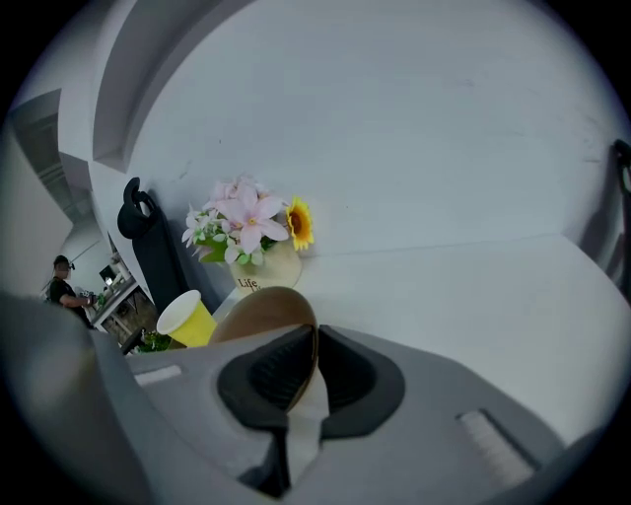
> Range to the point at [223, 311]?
24.1 centimeters.
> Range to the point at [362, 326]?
15.2 centimeters.
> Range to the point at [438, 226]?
20.9 centimeters.
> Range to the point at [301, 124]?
18.4 centimeters.
